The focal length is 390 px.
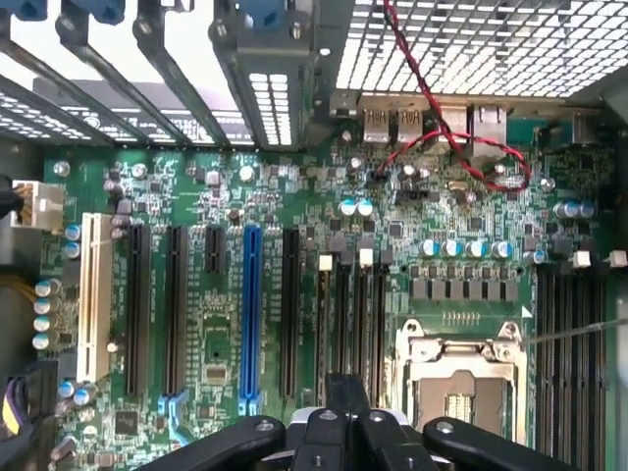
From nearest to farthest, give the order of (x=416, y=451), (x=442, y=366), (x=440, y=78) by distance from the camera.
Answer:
(x=416, y=451) → (x=440, y=78) → (x=442, y=366)

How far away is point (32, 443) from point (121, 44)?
0.159 m

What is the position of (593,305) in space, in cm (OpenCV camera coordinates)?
(15.8, 3.7, 21.6)

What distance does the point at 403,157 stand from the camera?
0.216 metres

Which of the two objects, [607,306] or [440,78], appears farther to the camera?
[607,306]

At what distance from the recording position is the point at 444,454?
0.311ft

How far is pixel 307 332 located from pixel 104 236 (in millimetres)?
118

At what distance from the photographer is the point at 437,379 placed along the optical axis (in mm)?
212

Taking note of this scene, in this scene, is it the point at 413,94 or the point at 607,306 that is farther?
the point at 607,306

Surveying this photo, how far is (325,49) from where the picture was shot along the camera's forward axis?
14.2 centimetres

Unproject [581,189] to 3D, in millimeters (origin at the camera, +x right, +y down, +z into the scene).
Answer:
(155, -29, 220)

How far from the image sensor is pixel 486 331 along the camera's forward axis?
216 mm

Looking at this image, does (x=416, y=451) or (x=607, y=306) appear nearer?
(x=416, y=451)

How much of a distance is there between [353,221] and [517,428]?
0.486ft

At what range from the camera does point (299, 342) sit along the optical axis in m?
0.212

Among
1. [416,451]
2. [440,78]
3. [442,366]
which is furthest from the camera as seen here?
[442,366]

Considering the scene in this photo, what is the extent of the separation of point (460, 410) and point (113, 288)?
0.664 feet

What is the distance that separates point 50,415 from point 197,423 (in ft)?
0.243

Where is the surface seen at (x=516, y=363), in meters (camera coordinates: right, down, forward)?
(0.114, 0.069, 0.215)

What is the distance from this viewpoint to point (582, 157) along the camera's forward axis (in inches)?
8.68

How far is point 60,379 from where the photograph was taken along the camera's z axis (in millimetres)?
204

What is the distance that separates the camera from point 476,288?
21.1cm

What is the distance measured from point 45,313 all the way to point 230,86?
161 millimetres
